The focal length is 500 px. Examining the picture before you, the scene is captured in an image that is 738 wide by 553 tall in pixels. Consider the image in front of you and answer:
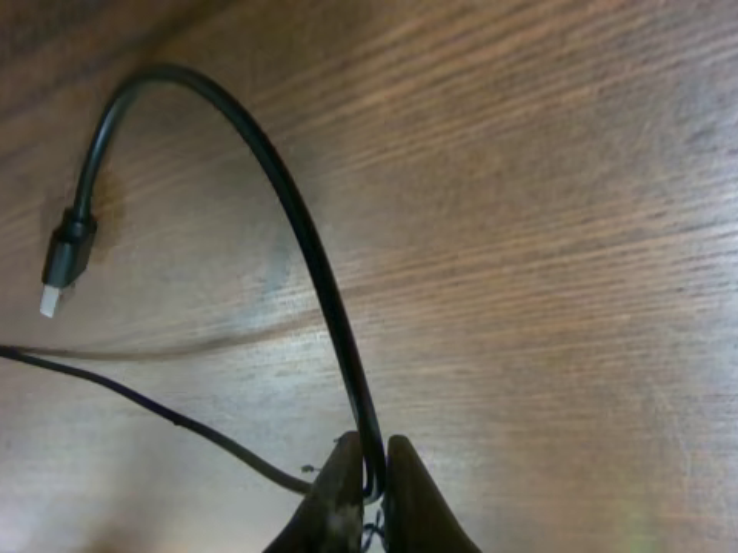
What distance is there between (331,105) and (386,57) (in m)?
0.02

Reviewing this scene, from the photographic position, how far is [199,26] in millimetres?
102

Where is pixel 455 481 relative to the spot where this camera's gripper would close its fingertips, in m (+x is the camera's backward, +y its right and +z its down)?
(-0.085, 0.030, 0.040)

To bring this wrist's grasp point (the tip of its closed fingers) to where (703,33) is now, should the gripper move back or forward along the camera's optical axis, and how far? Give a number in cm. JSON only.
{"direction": "back", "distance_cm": 1.7}

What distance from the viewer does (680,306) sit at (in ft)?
0.36

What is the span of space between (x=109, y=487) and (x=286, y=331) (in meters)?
0.21

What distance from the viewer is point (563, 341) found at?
12.5cm

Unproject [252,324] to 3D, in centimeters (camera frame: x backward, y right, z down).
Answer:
(-15.7, -3.6, 1.5)

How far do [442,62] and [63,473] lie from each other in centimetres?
32.1

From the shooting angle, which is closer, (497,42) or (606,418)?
(497,42)

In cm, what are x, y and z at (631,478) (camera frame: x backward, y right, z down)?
(-15.0, 8.0, 6.2)

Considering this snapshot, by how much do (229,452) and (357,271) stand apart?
5.08 inches

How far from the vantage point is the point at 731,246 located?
9.7cm

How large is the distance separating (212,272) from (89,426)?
0.15 m

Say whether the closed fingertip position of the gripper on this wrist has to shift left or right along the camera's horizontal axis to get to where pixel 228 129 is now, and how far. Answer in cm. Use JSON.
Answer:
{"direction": "left", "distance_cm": 3.4}

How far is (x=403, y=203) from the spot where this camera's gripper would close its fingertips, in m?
0.06

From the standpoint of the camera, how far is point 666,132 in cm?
8.8

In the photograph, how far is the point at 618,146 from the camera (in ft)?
0.30

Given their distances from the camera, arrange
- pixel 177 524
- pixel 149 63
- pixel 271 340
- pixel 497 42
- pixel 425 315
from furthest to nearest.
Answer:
pixel 177 524 → pixel 271 340 → pixel 425 315 → pixel 149 63 → pixel 497 42

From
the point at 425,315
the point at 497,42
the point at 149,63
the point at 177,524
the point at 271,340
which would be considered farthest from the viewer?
the point at 177,524

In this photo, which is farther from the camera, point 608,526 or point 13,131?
point 608,526

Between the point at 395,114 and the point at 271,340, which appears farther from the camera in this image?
the point at 271,340

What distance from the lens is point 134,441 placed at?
0.785ft

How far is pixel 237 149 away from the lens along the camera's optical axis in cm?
11.8

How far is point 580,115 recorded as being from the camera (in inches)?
3.58

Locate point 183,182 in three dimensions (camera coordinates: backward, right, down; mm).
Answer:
(-129, -48, -24)

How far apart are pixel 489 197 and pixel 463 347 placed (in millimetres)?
47
